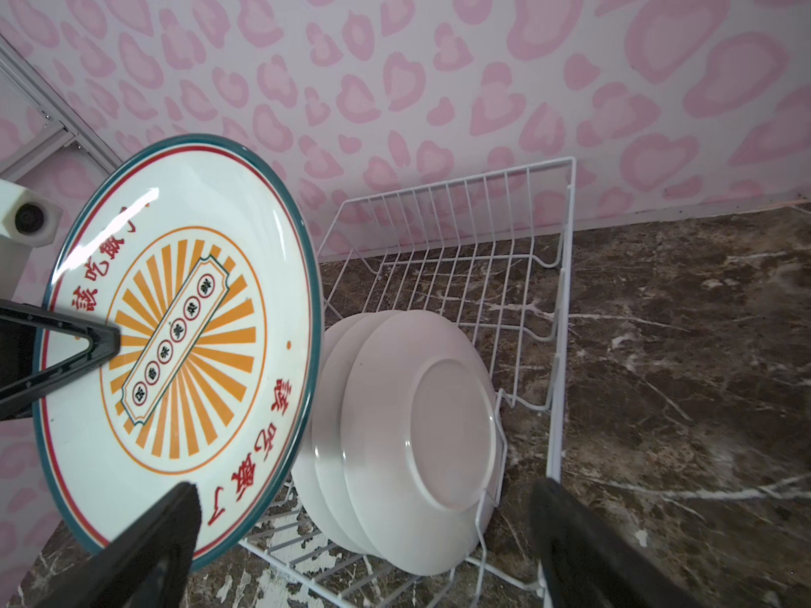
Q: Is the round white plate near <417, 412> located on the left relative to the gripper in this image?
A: Nope.
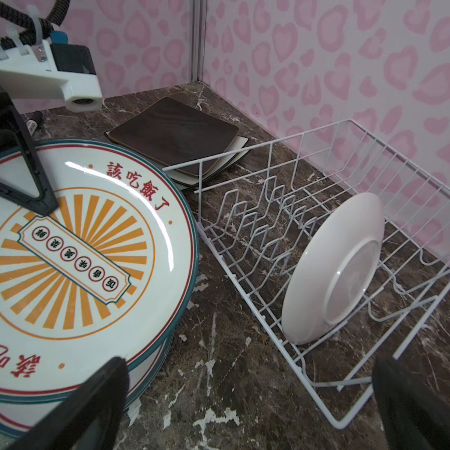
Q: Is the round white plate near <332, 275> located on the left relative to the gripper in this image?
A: Nope.
